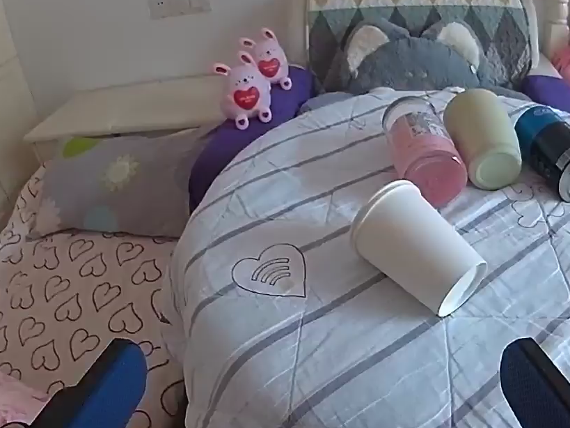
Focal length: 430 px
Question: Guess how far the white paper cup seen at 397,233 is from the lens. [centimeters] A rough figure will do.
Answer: 31 centimeters

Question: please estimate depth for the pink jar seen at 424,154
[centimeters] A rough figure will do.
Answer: 39 centimeters

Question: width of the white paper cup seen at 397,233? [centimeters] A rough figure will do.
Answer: 6 centimeters

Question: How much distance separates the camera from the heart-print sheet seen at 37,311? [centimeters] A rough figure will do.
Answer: 92 centimeters

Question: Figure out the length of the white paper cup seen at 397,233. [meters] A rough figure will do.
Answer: 0.10 meters

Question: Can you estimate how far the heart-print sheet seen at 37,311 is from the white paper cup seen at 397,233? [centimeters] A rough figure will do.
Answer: 102 centimeters

